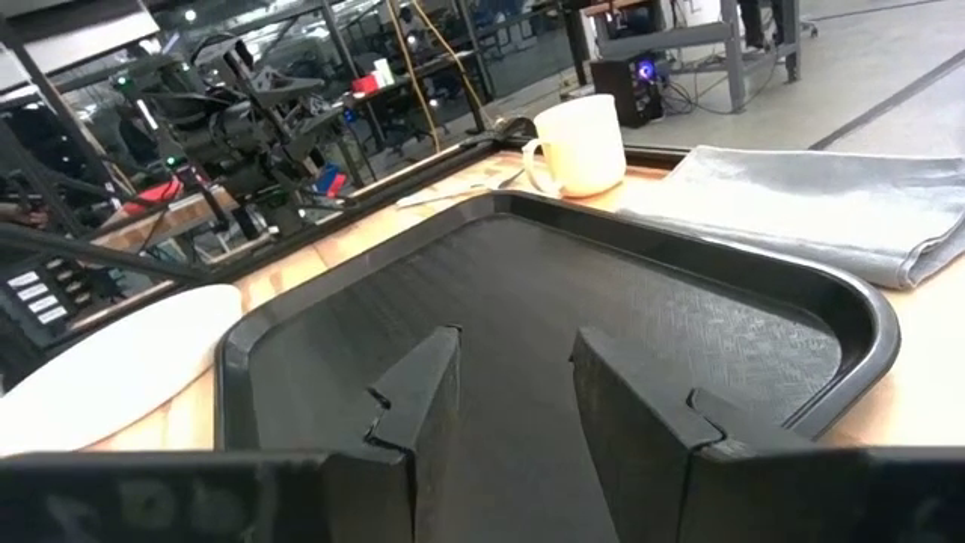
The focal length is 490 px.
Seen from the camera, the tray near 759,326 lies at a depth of 11.2 inches.
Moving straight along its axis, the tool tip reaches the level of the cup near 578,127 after 17.0 inches.
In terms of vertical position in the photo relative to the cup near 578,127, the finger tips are further down.
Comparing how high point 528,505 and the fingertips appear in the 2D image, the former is lower.
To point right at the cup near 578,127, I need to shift 3.5 inches right and 0.6 inches up.
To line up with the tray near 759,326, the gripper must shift right.
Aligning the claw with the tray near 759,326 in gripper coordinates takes 6.0 inches right and 3.0 inches down.
